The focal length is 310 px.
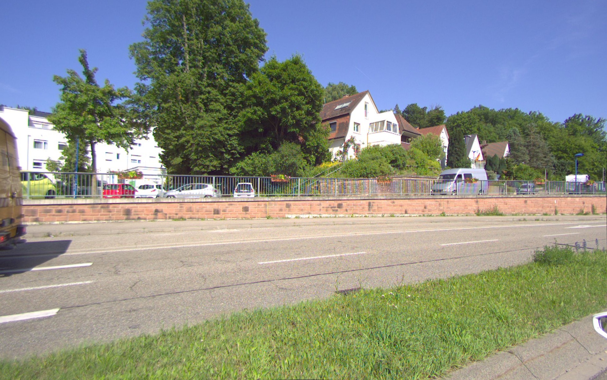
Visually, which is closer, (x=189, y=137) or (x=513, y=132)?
(x=189, y=137)

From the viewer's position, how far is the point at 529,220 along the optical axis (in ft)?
58.4

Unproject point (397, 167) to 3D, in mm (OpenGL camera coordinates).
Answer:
(8487, 2200, -28768)

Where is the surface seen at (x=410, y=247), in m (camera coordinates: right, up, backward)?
(2.91, -1.46, -8.61)

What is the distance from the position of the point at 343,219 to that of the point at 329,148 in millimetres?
22771

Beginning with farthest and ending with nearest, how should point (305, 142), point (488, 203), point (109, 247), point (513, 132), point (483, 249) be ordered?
1. point (513, 132)
2. point (305, 142)
3. point (488, 203)
4. point (483, 249)
5. point (109, 247)

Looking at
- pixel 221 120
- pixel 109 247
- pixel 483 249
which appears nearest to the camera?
pixel 109 247

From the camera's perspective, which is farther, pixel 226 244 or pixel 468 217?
pixel 468 217

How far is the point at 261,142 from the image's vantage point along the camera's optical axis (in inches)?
1180

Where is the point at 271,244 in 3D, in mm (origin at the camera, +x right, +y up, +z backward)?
(-952, -1390, -8576)

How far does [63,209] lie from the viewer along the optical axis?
12135mm

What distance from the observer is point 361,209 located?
1863 centimetres

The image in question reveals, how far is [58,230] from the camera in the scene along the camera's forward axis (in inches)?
387

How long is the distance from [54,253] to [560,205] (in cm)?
3181

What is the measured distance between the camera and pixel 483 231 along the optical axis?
1220 cm

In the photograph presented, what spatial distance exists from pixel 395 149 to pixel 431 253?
69.5 ft

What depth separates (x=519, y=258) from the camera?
7.26 m

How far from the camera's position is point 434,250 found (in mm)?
8152

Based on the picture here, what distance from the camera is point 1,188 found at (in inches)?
214

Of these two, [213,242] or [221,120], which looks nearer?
[213,242]

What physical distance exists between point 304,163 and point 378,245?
24.1m

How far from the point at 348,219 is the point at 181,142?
76.2 ft

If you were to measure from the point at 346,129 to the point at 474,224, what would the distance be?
2218cm
